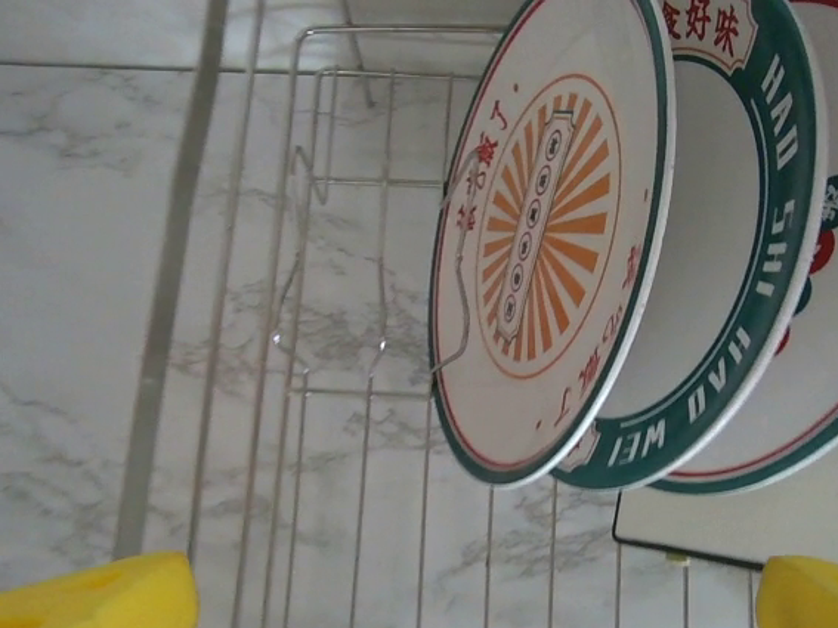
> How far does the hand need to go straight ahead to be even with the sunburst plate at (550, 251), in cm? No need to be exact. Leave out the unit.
13
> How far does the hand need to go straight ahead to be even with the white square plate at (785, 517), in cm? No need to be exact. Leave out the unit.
8
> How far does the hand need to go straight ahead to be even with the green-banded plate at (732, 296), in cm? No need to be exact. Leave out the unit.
9
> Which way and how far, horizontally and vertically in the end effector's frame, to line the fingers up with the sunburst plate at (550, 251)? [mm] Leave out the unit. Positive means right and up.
[25, 21]
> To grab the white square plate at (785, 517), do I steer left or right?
right
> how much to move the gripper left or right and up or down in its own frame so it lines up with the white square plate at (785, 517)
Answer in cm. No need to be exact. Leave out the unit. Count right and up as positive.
[10, -6]
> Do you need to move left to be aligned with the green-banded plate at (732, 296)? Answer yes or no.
no
